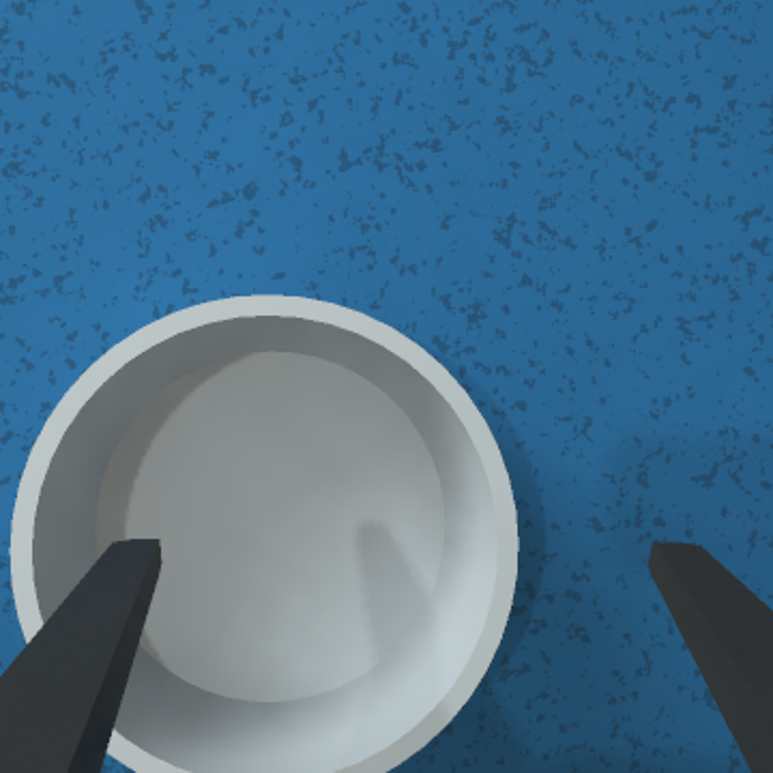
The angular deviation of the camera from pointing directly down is 7°.
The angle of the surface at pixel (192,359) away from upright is 9°.
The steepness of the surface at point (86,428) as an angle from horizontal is 86°.
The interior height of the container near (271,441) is 46 mm.
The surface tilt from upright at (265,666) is 90°.
